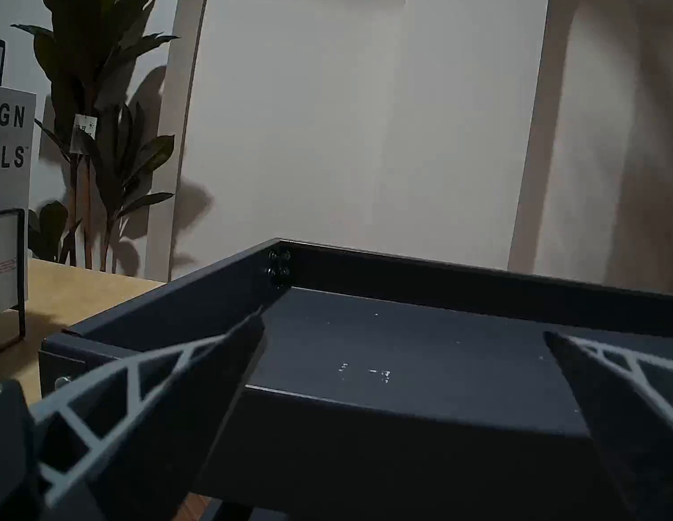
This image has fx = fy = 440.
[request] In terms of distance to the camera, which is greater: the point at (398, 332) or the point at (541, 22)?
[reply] The point at (541, 22)
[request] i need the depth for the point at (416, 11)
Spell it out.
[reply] One hundred thirty-six centimetres
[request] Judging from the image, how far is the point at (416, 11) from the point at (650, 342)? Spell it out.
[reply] One hundred thirty-one centimetres
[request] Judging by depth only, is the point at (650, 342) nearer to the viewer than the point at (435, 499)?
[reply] No
